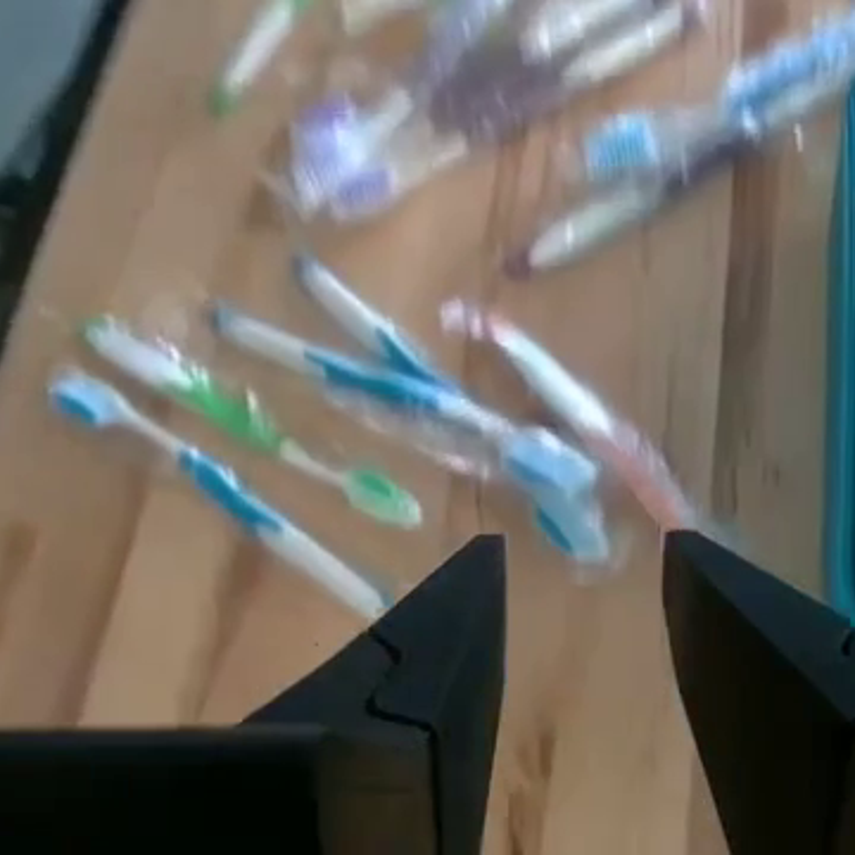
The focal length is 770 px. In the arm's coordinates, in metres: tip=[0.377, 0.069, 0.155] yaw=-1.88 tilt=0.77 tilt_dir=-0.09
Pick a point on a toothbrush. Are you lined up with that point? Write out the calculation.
Toothbrush: pixel (153, 364)
Where the gripper would land if lowered vertically: (654, 659)
Error right in the picture ≈ -0.194 m
Error up in the picture ≈ 0.118 m
Picture right, in the arm's axes = (cos(yaw), sin(yaw)) = (cos(-1.88), sin(-1.88)) = (-0.304, -0.953)
Picture up, in the arm's axes = (-sin(yaw), cos(yaw)) = (0.953, -0.304)
Move = error right · picture right + error up · picture up = -0.194 · (-0.304, -0.953) + 0.118 · (0.953, -0.304) = (0.171, 0.149) m
New position = tip + move = (0.377, 0.069) + (0.171, 0.149) = (0.548, 0.218) m
Length of the move = √(0.171² + 0.149²) = 0.227 m
Lined up (within 0.02 m)? 0.227 ≥ 0.02, so no
